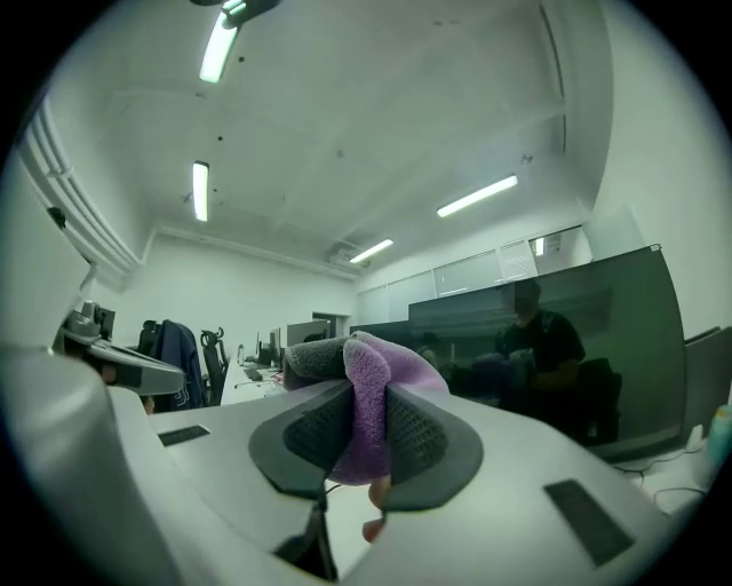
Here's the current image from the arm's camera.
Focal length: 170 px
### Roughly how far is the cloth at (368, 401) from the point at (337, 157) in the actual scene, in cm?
321.2 centimetres

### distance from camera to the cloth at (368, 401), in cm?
9.5 centimetres

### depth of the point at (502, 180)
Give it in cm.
172.7 centimetres

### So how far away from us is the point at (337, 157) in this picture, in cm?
229.2 centimetres

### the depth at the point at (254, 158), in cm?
200.6 centimetres

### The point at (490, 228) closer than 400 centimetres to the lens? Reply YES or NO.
YES

